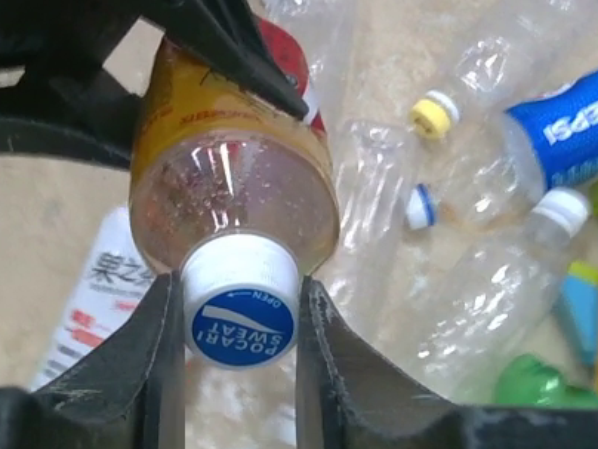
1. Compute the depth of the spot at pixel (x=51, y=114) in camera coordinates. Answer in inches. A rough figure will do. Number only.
8
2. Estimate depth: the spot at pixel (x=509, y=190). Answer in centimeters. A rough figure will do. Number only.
41
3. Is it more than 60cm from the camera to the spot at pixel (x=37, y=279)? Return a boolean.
false
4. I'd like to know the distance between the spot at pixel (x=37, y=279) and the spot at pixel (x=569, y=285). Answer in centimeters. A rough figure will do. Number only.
37
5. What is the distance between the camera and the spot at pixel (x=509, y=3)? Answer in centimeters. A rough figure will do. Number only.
42
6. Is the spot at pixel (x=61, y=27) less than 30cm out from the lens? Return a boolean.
true
